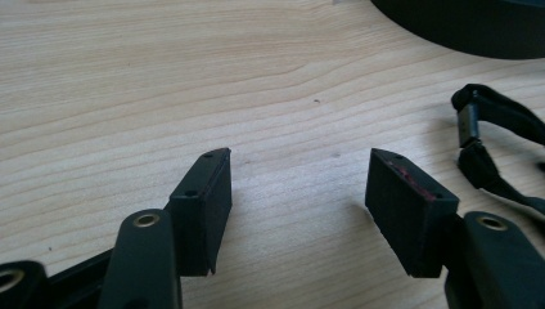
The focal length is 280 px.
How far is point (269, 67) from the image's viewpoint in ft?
0.486

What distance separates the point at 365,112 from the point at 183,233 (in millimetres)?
102

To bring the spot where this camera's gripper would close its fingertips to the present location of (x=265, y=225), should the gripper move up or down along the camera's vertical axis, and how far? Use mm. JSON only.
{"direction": "down", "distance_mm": 19}

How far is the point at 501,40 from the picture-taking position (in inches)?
5.75

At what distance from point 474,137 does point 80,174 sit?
0.159m

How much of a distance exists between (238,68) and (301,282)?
106 millimetres

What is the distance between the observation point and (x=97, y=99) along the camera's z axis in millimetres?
134

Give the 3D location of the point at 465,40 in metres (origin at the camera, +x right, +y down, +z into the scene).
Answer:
(0.106, -0.063, 0.152)

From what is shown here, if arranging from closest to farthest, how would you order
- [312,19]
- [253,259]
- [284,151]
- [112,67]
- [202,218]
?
1. [202,218]
2. [253,259]
3. [284,151]
4. [112,67]
5. [312,19]

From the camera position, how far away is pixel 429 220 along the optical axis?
65 mm

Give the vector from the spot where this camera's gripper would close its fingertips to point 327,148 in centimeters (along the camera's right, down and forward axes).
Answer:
(1.4, -1.0, 1.0)

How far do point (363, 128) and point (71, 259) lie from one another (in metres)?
0.127

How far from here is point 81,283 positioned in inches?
2.40

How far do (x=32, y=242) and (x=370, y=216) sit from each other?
12.5 cm

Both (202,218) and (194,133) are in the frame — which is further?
(194,133)

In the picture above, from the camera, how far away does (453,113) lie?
0.443ft

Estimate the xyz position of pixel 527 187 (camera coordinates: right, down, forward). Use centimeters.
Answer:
(10.6, 1.4, 11.5)

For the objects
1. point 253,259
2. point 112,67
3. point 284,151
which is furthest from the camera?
point 112,67

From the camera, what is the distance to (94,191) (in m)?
0.110

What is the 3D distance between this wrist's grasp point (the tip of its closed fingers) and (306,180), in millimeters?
6

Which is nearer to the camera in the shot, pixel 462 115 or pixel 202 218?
pixel 202 218

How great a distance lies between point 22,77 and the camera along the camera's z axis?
0.140 metres

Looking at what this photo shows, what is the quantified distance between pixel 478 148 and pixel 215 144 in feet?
0.351

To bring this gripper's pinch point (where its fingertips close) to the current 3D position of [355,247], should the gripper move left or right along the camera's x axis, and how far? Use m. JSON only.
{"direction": "right", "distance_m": 0.021}

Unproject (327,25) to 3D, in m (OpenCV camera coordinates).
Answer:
(0.033, -0.078, 0.168)

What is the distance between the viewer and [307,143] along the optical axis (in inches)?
4.89

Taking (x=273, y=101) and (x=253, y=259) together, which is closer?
(x=253, y=259)
